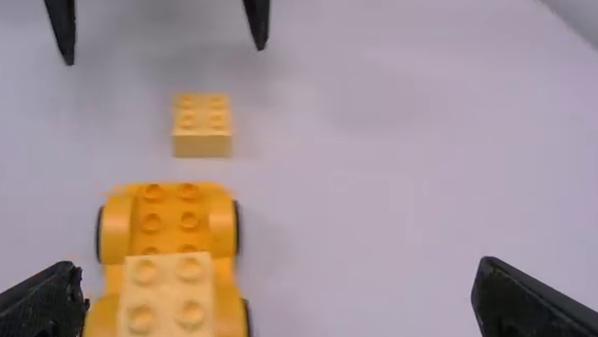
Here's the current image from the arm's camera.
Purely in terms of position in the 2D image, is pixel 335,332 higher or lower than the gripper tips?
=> Lower
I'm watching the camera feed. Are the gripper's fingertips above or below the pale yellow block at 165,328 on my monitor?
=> Above
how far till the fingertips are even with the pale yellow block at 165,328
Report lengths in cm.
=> Roughly 2.2cm
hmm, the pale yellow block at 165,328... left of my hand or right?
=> Left
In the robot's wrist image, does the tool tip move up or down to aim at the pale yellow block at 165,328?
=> Down
